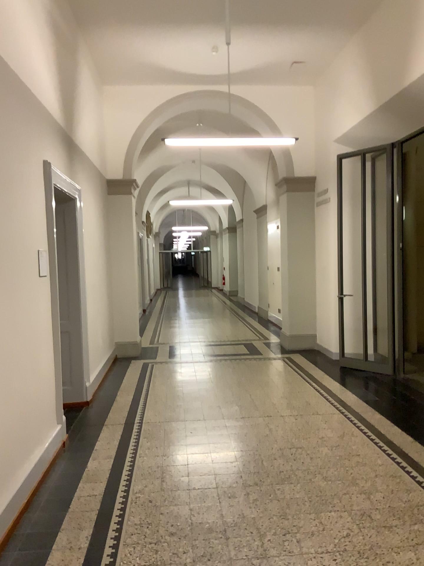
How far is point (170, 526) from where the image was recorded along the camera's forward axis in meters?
2.84

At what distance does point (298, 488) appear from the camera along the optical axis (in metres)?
3.25

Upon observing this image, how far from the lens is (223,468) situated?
3.57 m

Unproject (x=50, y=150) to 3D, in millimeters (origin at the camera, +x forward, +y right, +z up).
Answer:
(4121, -1414, 1114)

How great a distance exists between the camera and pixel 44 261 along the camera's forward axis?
3.62 m

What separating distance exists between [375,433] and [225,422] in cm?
138

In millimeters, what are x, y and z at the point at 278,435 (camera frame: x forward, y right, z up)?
(4191, 603, -1423)

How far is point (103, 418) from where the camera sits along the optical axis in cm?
477

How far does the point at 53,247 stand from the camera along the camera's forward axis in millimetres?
3902

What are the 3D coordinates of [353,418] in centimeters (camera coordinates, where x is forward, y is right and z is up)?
(455, 139, -137)

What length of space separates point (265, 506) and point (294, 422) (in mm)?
1520

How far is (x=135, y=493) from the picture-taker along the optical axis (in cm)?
324

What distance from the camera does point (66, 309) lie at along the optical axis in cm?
466

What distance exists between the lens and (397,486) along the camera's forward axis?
3254 mm

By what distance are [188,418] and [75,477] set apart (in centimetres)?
145

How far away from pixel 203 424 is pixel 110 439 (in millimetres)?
886
